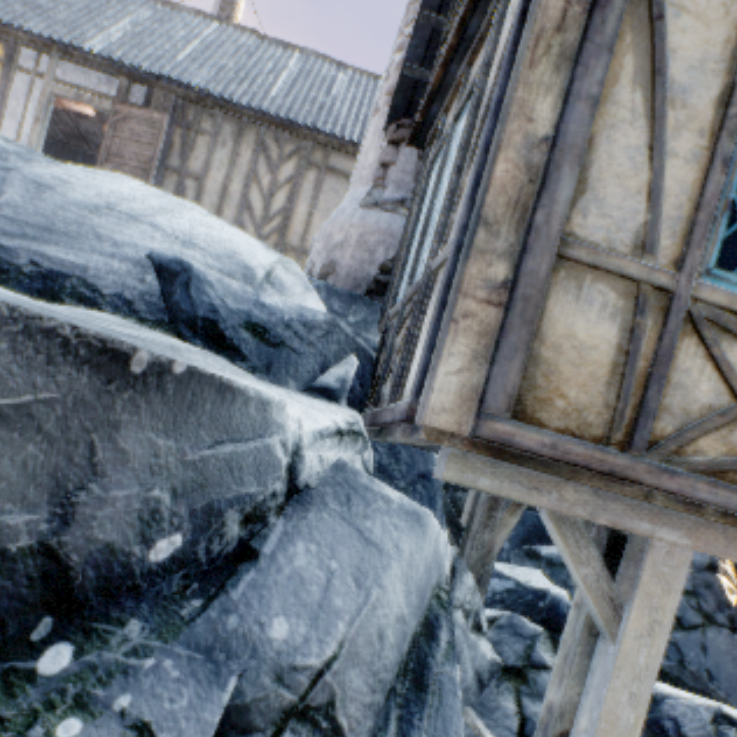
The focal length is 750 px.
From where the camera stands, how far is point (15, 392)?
3.06 m

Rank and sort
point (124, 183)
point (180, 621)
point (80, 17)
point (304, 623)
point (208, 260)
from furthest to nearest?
1. point (80, 17)
2. point (124, 183)
3. point (208, 260)
4. point (304, 623)
5. point (180, 621)

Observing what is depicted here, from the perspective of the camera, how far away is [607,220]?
3.92m

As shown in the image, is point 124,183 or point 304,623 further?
point 124,183

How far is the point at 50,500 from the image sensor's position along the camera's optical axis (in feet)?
10.8

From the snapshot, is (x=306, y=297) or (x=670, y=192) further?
(x=306, y=297)

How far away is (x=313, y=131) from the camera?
1567 centimetres

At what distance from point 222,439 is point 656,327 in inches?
91.7

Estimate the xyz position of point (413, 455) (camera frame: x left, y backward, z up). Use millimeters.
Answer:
(-391, -6441, -790)

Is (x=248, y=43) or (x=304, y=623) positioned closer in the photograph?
(x=304, y=623)

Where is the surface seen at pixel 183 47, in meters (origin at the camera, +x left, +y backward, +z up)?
(3.91, -16.96, 6.55)

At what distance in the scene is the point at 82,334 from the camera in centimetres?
321

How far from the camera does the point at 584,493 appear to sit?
3922mm

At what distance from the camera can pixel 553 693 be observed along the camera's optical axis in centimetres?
441

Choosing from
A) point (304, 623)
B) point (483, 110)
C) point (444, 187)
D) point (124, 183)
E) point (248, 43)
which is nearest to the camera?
point (304, 623)

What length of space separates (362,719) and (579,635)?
4.78 feet

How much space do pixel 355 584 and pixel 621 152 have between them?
2810 millimetres

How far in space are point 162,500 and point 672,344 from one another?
272 cm

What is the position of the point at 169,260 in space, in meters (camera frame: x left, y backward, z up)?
(1.44, -5.54, 0.73)

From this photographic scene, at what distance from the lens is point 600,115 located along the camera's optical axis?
13.0 ft

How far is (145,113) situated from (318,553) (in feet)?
43.4

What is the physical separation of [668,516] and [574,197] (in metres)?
1.74

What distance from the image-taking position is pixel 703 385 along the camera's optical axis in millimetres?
3895
